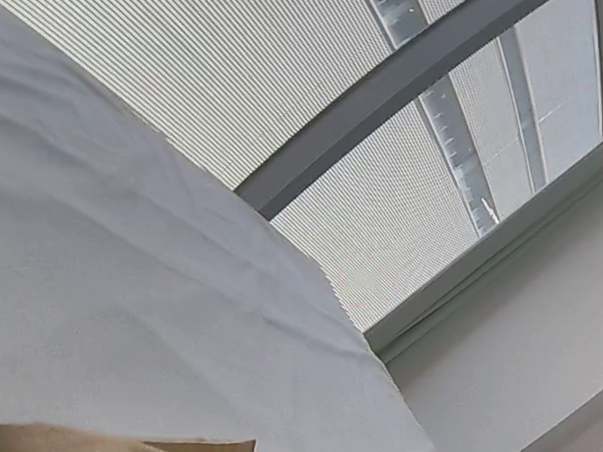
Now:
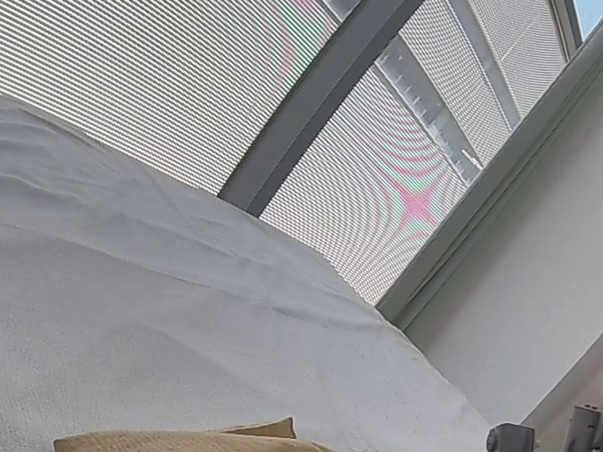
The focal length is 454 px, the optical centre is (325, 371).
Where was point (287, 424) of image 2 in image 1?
[249, 446]
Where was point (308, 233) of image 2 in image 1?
[312, 249]
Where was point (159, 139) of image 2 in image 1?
[190, 122]
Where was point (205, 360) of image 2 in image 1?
[181, 361]
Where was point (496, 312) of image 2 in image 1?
[481, 365]
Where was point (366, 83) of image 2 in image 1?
[405, 114]
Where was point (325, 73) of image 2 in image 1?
[368, 95]
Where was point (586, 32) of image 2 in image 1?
out of view
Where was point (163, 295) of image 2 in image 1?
[154, 284]
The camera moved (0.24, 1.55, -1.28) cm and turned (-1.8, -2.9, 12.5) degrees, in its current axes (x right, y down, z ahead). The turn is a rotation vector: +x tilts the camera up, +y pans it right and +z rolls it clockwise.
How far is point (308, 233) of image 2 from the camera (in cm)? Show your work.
Same point in image 1: (312, 249)
Lens distortion: small
Corrected for the turn = (312, 249) rotated by (1.8, 2.9, -12.5) degrees = (307, 237)
Shift in y = 237 - 233 = 4 px, too small to triangulate
Depth ≈ 169.0 cm
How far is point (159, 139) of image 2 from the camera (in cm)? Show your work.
Same point in image 1: (190, 122)
Lens distortion: too large to triangulate
Depth ≈ 118.9 cm
